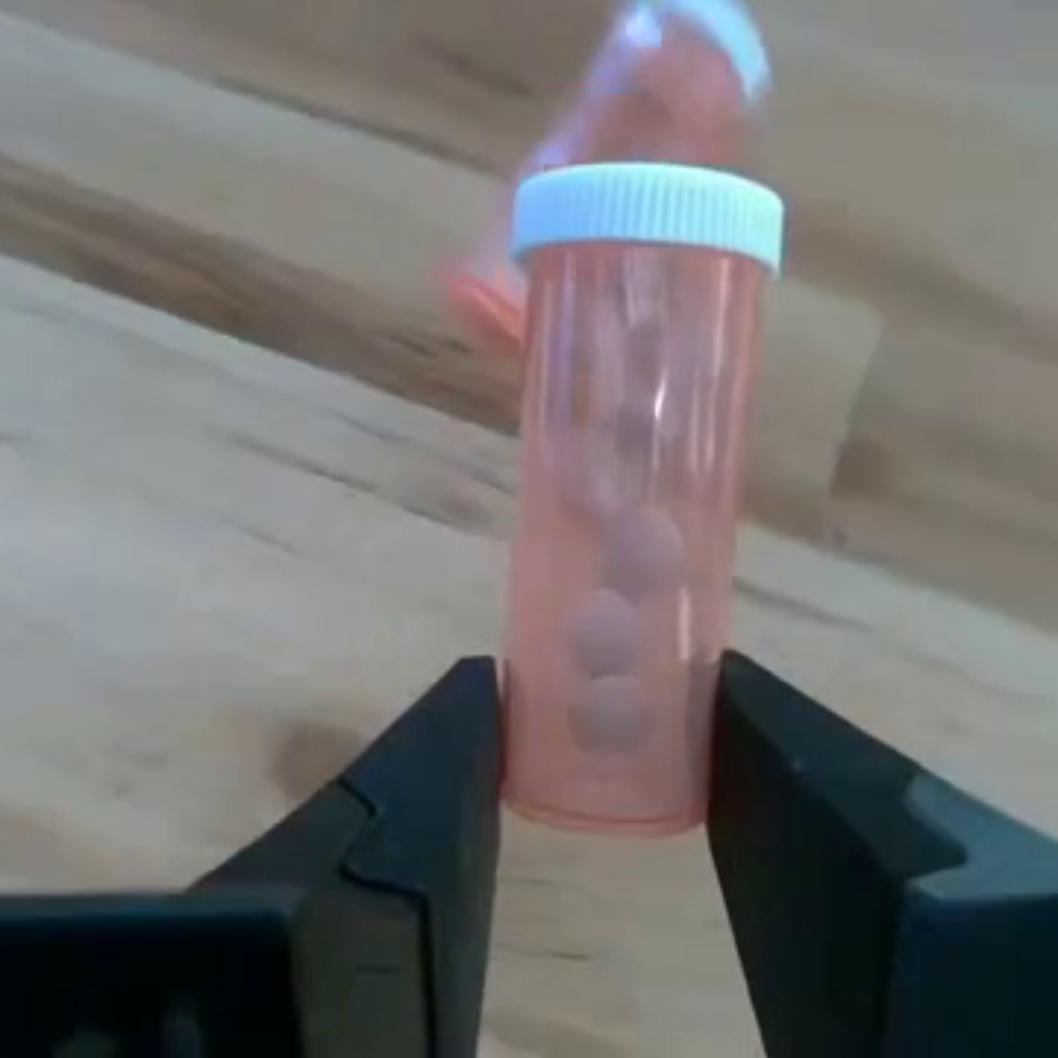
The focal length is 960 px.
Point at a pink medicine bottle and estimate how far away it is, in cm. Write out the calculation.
Position in the image: (650, 239)
Edge pixels: (637, 833), (650, 166)
Apparent size = sqrt((650 - 637)^2 + (833 - 166)^2) = 667 px
Real size: about 6.7 cm
Depth = focal length * real size / apparent size = 960 * 6.7 / 667 = 9.6 cm
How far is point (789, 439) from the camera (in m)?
0.166
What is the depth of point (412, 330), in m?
0.170
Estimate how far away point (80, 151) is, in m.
0.177
